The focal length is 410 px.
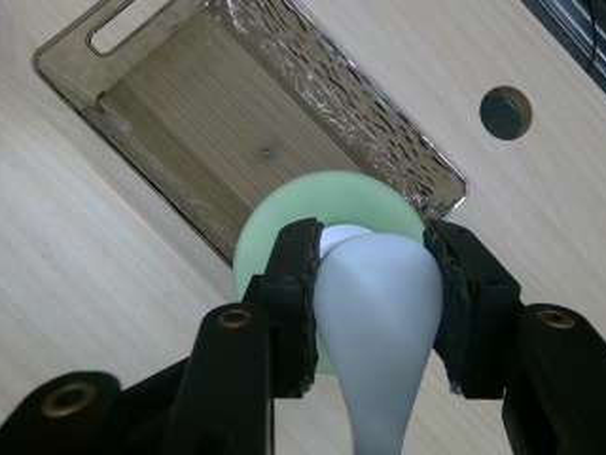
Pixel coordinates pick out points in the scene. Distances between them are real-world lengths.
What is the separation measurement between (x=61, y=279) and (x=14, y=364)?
0.243 ft

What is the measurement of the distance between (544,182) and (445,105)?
0.367 feet

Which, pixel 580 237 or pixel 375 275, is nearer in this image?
pixel 375 275

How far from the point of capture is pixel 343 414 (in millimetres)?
339

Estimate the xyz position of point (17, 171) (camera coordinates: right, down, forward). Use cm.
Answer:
(-22.8, -4.5, 34.9)

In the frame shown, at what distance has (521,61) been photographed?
1.167 feet

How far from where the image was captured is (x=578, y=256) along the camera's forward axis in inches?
13.59

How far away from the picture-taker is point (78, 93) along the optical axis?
0.319 m

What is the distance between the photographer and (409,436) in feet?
1.109

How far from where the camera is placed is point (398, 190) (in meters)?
0.348

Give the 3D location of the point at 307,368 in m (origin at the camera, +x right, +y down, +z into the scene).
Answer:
(0.001, 0.029, 0.085)

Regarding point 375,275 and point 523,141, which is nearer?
point 375,275

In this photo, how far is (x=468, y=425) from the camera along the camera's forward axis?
0.337 metres

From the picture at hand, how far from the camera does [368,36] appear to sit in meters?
0.356

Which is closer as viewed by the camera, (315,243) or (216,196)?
(315,243)

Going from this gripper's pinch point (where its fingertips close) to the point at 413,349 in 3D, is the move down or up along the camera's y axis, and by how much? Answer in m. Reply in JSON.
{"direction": "down", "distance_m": 0.019}

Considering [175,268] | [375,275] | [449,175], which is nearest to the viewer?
[375,275]

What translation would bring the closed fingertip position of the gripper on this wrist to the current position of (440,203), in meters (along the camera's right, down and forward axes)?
(0.088, -0.025, 0.197)

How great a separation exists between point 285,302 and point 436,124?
12.43 inches

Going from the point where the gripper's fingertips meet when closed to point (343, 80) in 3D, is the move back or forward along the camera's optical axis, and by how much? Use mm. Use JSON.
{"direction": "forward", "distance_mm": 195}

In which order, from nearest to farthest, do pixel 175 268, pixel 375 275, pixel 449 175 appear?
pixel 375 275
pixel 449 175
pixel 175 268

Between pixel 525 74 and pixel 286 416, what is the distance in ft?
1.189

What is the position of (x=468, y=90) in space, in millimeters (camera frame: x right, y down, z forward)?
(147, -122, 354)

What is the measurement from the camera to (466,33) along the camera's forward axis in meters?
0.357

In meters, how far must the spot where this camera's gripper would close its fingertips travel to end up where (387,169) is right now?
0.249

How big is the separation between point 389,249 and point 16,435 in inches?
2.80

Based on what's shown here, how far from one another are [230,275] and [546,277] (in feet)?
0.895
